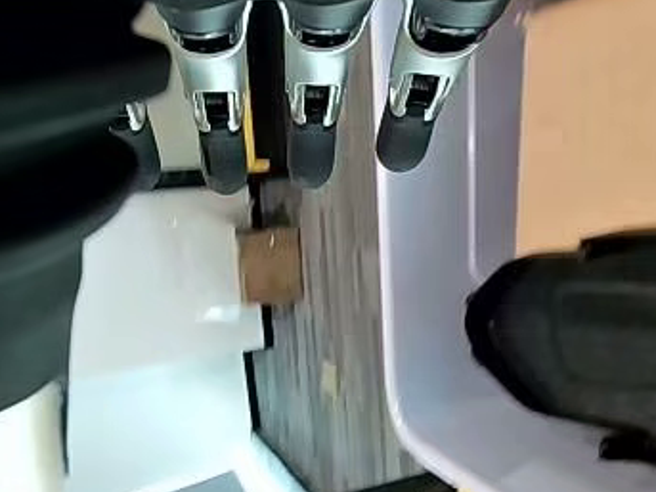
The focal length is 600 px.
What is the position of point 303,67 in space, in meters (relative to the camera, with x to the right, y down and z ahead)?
(-0.006, -0.042, 0.147)

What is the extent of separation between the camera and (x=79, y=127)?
2.35 inches

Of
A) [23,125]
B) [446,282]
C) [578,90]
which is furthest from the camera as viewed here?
[446,282]

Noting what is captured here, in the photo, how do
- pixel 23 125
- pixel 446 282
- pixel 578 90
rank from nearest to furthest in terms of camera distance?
pixel 23 125 < pixel 578 90 < pixel 446 282

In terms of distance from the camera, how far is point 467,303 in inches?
20.28

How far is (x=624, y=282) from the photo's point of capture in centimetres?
39.0

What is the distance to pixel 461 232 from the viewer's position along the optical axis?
0.521 metres

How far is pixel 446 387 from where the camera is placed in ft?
1.734

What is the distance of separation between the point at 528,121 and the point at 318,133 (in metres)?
0.315

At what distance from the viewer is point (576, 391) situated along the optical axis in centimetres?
43.0

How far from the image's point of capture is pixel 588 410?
1.385ft

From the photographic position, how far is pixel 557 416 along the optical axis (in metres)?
0.454

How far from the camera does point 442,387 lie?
1.732ft

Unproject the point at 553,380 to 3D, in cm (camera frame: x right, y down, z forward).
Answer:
(16.4, 9.8, 44.5)

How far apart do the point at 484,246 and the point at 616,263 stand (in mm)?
140

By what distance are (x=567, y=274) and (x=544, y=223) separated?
0.041m

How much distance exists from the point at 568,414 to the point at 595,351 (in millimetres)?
58

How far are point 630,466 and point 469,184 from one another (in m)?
0.240

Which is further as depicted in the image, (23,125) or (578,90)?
(578,90)

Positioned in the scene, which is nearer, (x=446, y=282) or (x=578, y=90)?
(x=578, y=90)

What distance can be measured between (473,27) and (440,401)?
457 millimetres

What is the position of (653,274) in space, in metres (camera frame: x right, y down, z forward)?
(0.193, 0.018, 0.373)
